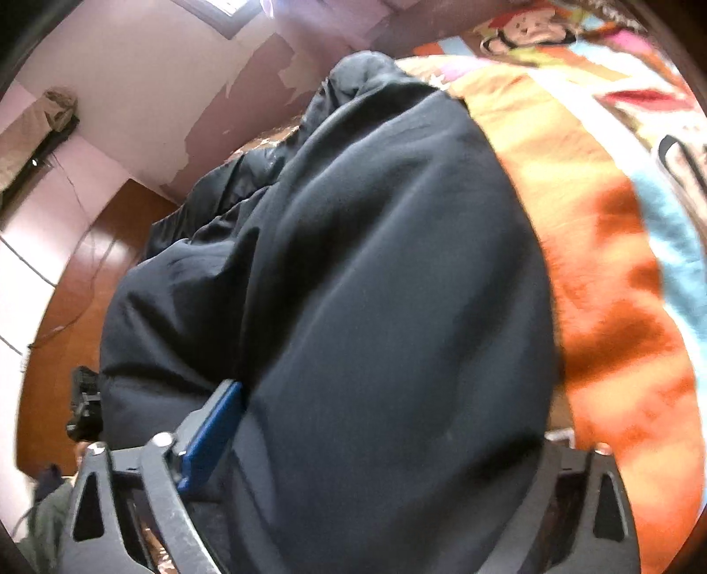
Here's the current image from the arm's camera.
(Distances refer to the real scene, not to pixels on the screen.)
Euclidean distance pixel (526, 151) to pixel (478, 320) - 12.4 cm
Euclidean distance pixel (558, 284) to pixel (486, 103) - 15.4 cm
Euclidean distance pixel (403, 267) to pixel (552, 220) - 8.5 cm
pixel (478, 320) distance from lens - 6.9 cm
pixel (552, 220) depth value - 9.5 cm
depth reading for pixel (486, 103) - 14.3 cm
